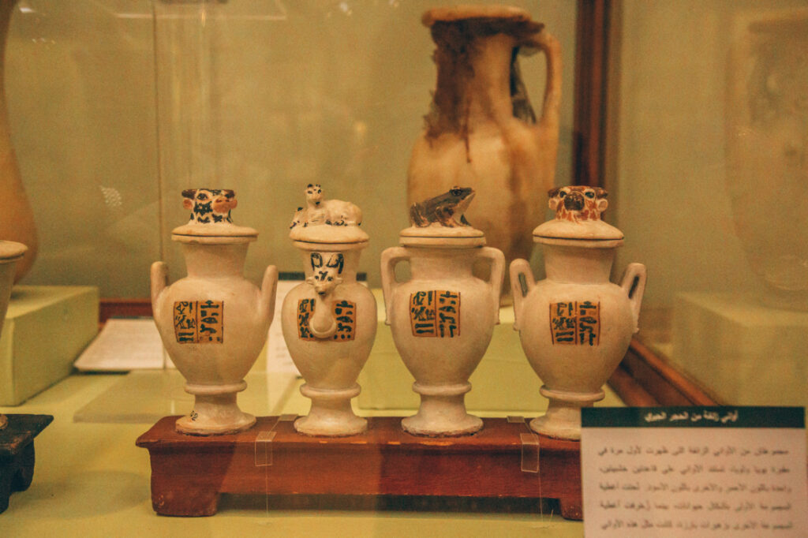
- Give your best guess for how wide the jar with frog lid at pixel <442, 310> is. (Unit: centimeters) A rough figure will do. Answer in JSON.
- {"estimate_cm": 11}
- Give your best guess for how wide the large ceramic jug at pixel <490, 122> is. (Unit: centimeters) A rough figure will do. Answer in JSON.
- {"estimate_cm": 17}
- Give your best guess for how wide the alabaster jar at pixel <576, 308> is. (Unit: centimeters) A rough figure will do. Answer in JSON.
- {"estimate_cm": 13}
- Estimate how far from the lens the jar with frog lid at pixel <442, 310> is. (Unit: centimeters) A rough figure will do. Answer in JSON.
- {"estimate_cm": 118}
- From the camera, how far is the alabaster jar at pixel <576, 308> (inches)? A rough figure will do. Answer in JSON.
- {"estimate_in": 46}
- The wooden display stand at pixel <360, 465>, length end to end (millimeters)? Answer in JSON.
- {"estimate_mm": 430}
